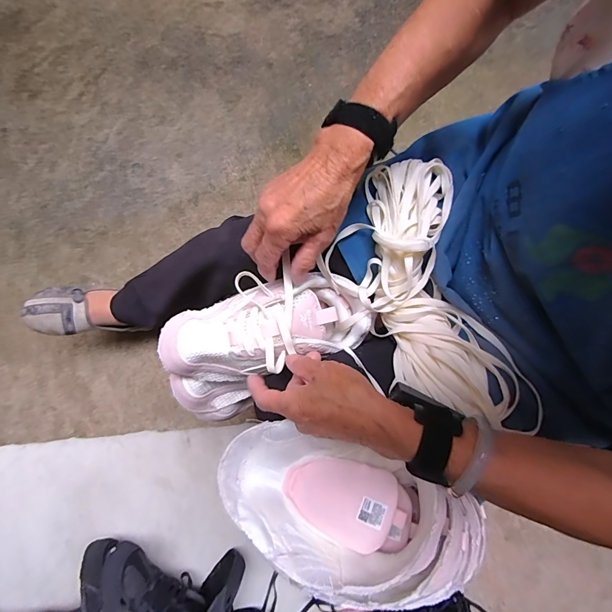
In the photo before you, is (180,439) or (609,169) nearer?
(609,169)

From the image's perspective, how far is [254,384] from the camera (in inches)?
14.13

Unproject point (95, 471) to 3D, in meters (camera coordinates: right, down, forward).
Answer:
(-0.412, 0.322, 0.699)

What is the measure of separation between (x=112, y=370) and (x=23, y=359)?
7.42 inches

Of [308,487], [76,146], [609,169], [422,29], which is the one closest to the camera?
[609,169]

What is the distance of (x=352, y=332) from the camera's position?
0.402 meters

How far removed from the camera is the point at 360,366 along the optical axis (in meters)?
0.386

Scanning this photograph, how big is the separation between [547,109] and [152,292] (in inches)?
20.84

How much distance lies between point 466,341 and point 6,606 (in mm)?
920

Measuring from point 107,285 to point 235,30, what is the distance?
2.293 feet

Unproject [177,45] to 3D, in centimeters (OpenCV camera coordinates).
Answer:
(-31.6, -64.1, 88.0)

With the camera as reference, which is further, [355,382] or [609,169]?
[355,382]

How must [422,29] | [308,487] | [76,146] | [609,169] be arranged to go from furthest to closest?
[76,146], [308,487], [422,29], [609,169]

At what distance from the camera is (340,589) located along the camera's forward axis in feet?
1.004

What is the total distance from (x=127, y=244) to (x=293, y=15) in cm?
71.7

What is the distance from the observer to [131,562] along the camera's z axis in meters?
0.571

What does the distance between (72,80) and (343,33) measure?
26.47 inches

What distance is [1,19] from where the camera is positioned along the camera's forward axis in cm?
89.4

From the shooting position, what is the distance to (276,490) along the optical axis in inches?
14.32

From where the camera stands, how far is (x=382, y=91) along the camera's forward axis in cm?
29.0

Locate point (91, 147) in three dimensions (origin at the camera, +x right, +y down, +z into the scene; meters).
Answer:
(-0.497, -0.367, 0.828)

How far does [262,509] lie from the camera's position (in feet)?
1.133

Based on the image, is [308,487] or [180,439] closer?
[308,487]
